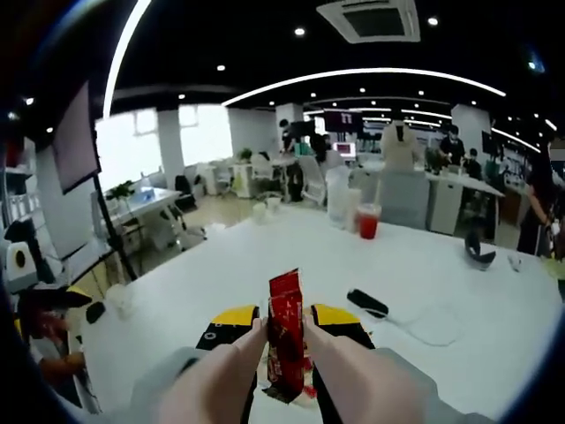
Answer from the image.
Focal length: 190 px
[request] What's the 3D distance the spot at pixel (x=248, y=220) to the red snack packet at (x=285, y=335)?
A) 20 cm B) 89 cm C) 42 cm D) 9 cm
[reply] B)
[request] Estimate depth: the spot at pixel (x=258, y=125).
A) 337 cm B) 1008 cm C) 583 cm D) 1742 cm
[reply] C)
[request] Give me the direct distance from the spot at pixel (x=229, y=268) to the spot at pixel (x=284, y=356).
A) 54 cm B) 108 cm
[reply] A)
